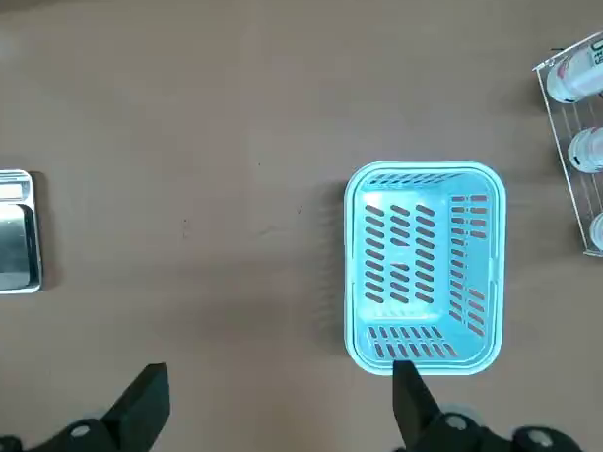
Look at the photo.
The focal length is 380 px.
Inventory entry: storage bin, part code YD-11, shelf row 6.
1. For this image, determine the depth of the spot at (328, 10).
Around 61.0 centimeters.
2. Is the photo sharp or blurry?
The photo is fairly sharp, with the main objects clearly visible.
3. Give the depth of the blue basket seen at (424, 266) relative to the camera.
Around 63.0 centimeters.
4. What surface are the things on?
They are on a smooth, plain brownish-grey surface.
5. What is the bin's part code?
The bin's part code is YD-11.
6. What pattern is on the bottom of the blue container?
Rows of elongated slots
